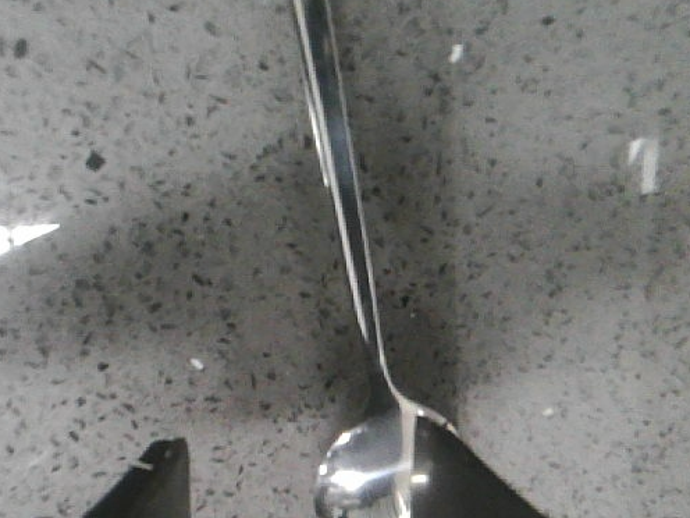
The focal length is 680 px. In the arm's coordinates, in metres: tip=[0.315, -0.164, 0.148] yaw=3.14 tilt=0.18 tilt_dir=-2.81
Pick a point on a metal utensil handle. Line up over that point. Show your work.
Metal utensil handle: pixel (312, 9)
Going straight down, the gripper lands at: (279, 395)
Gap right in the picture ≈ 0.008 m
Gap up in the picture ≈ 0.079 m
Picture right, in the arm's axes = (cos(yaw), sin(yaw)) = (cos(3.14), sin(3.14)) = (-1.000, 0.002)
Picture up, in the arm's axes = (-sin(yaw), cos(yaw)) = (-0.002, -1.000)
Move = gap right · picture right + gap up · picture up = 0.008 · (-1.000, 0.002) + 0.079 · (-0.002, -1.000) = (-0.008, -0.079) m
Target = tip + move = (0.315, -0.164) + (-0.008, -0.079) = (0.307, -0.243) m
Length of the move = √((-0.008)² + (-0.079)²) = 0.079 m
Already lined up (within 0.02 m)? 0.079 ≥ 0.02, so no
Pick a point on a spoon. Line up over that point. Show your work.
Spoon: pixel (367, 479)
Going straight down, the gripper lands at: (279, 395)
Gap right in the picture ≈ 0.019 m
Gap up in the picture ≈ -0.021 m
Picture right, in the arm's axes = (cos(yaw), sin(yaw)) = (cos(3.14), sin(3.14)) = (-1.000, 0.002)
Picture up, in the arm's axes = (-sin(yaw), cos(yaw)) = (-0.002, -1.000)
Move = gap right · picture right + gap up · picture up = 0.019 · (-1.000, 0.002) + (-0.021) · (-0.002, -1.000) = (-0.019, 0.021) m
Target = tip + move = (0.315, -0.164) + (-0.019, 0.021) = (0.296, -0.143) m
Length of the move = √((-0.019)² + 0.021²) = 0.028 m
Already lined up (within 0.02 m)? 0.028 ≥ 0.02, so no
